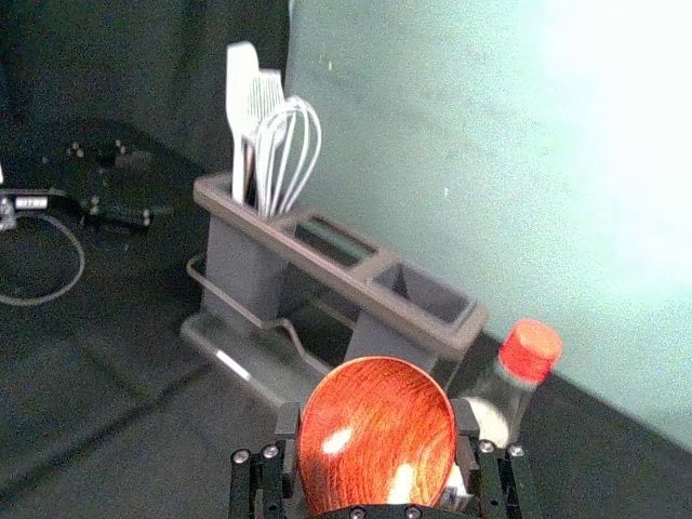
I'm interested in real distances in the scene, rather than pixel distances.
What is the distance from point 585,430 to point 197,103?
873 millimetres

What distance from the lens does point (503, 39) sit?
67.4 centimetres

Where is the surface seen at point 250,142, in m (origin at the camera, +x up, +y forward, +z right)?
(0.087, 0.312, -0.070)

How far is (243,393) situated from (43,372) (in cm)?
16.1

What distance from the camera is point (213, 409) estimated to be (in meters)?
0.35

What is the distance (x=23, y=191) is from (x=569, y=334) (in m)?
0.82

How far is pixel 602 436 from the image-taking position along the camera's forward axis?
43.6 cm

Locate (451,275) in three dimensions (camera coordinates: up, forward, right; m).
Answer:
(-0.030, 0.869, 0.217)

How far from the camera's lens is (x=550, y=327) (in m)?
0.79

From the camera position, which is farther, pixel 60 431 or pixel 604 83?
pixel 604 83

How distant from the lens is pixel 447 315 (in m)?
0.30

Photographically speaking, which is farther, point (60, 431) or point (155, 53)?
point (155, 53)

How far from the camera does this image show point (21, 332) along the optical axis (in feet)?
1.20

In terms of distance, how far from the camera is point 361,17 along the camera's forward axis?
0.79 meters

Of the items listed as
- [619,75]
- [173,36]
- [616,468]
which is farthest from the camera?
[173,36]

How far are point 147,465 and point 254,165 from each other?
0.776ft

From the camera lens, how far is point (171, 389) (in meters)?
0.36

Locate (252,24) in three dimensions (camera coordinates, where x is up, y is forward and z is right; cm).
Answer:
(46.2, 82.4, -18.1)

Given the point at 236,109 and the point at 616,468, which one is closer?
the point at 236,109

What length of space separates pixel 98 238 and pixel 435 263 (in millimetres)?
612

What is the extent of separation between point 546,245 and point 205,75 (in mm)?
732

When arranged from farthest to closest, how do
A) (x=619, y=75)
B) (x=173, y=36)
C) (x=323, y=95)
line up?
(x=323, y=95) > (x=173, y=36) > (x=619, y=75)

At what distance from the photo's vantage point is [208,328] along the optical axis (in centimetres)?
40.9
